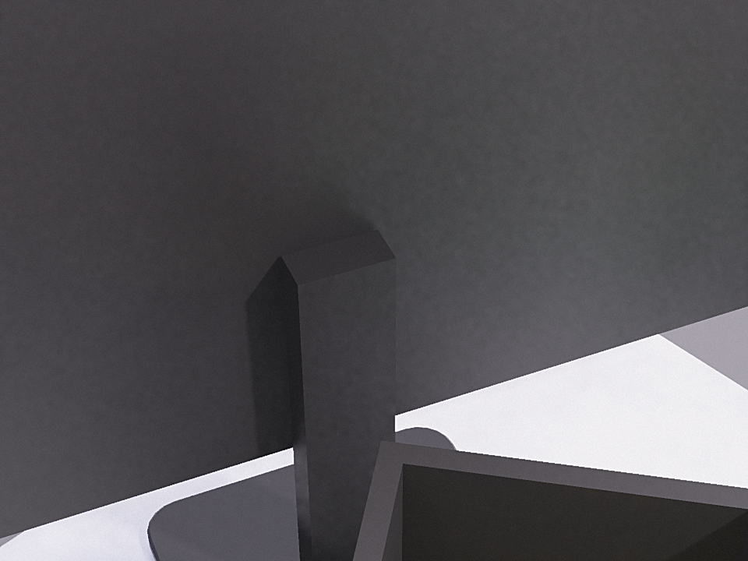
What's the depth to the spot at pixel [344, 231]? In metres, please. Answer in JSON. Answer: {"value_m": 0.814}
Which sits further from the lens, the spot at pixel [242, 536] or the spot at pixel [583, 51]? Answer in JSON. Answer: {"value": "spot at pixel [242, 536]"}
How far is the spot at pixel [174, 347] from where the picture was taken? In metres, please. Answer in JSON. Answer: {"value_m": 0.819}
